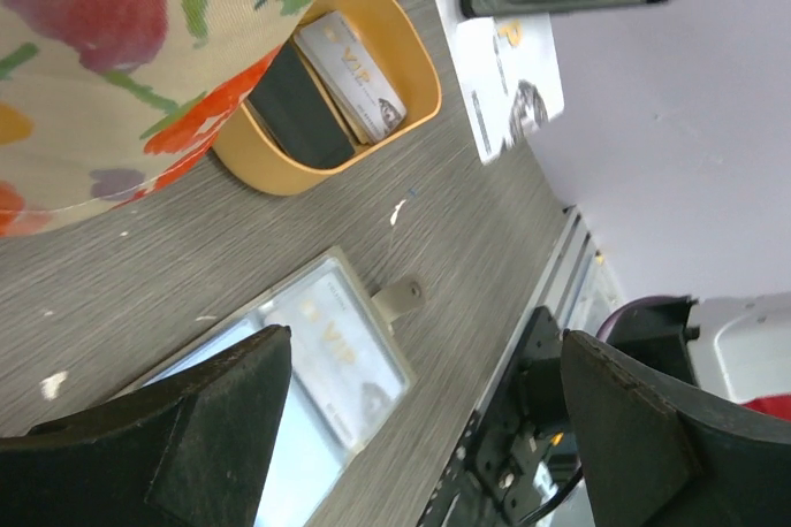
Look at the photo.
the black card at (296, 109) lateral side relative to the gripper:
Left.
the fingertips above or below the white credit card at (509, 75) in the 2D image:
Below.
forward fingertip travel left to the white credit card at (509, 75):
103 millimeters.
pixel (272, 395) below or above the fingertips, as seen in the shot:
Below.
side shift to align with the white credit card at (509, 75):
Right by 32 millimeters.
